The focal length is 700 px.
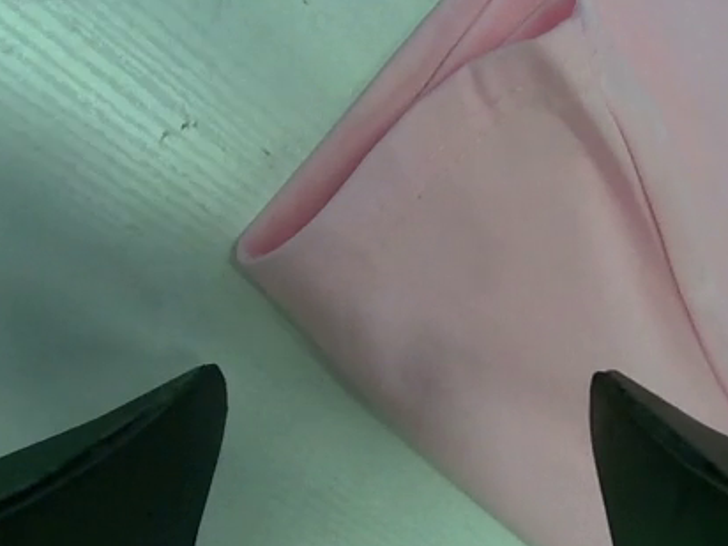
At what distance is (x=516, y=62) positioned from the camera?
0.19 m

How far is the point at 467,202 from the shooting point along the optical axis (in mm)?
191

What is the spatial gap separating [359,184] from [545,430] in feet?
0.33

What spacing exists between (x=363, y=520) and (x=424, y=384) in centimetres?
4.2

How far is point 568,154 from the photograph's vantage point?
0.20 m

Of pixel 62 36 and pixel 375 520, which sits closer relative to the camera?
pixel 62 36

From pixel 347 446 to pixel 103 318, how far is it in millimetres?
71

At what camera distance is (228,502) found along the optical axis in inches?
7.01

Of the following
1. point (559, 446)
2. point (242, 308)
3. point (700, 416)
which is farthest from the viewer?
point (700, 416)

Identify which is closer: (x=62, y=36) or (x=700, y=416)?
(x=62, y=36)

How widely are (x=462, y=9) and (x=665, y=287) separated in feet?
0.38

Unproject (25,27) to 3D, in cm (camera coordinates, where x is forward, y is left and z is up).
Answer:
(14.5, 6.6, 4.8)

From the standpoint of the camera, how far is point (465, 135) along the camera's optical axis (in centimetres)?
18.8

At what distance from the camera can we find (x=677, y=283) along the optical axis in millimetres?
231

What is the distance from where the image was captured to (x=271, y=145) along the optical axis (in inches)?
6.63

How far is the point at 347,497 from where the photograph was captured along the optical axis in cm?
19.2

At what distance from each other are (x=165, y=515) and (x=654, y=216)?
0.575ft

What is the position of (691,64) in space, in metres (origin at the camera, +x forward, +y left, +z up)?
(0.217, -0.106, 0.067)

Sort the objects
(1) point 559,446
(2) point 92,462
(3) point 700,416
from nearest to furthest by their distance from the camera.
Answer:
(2) point 92,462
(1) point 559,446
(3) point 700,416

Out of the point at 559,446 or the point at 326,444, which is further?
the point at 559,446

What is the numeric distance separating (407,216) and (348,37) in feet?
0.15

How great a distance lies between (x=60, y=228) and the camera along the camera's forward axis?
0.501ft

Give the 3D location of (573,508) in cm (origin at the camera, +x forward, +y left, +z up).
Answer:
(22.9, -7.1, -8.0)
